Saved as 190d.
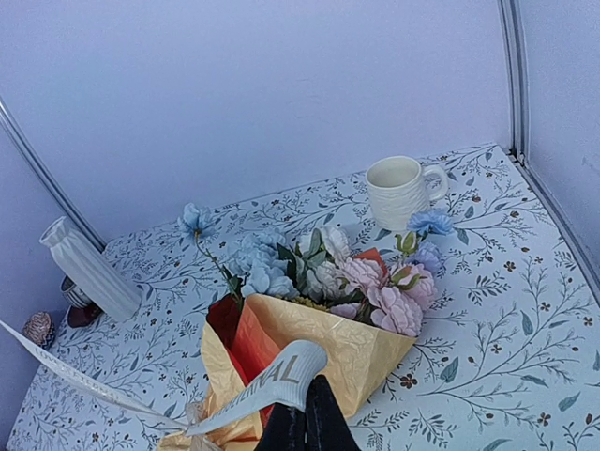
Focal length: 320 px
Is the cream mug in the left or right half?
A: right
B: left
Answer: A
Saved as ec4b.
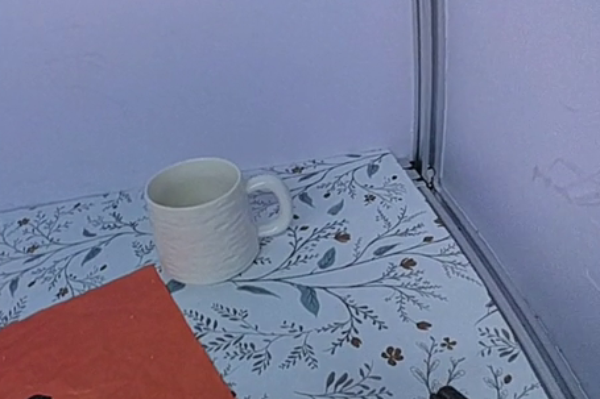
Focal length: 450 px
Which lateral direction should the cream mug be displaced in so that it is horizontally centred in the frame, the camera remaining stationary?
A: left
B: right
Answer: B
